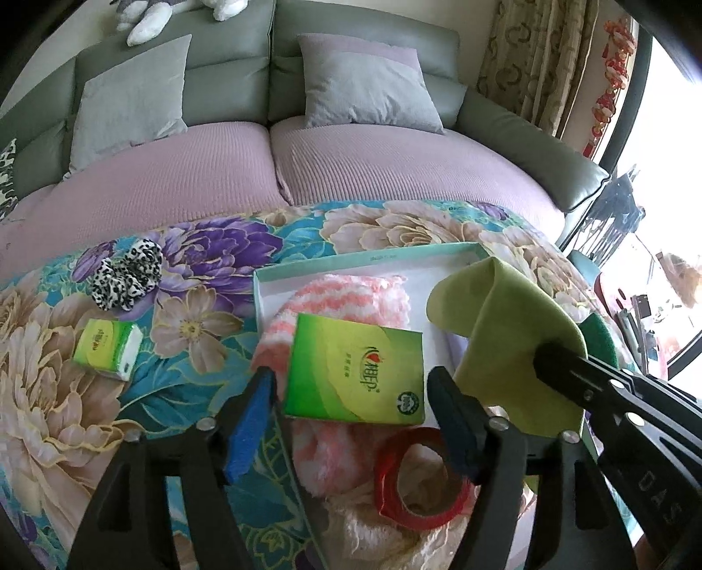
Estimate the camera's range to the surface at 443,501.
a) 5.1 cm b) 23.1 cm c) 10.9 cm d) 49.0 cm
c
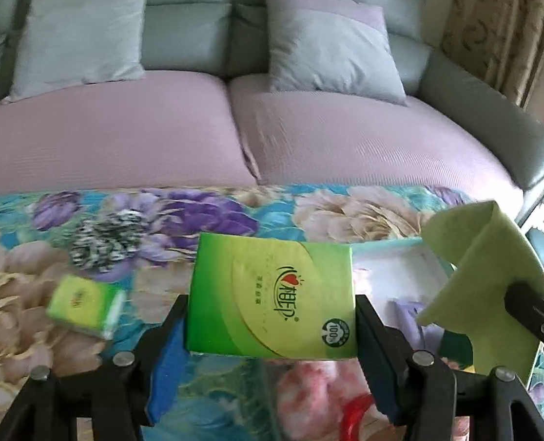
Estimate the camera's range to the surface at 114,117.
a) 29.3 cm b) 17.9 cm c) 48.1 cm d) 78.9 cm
c
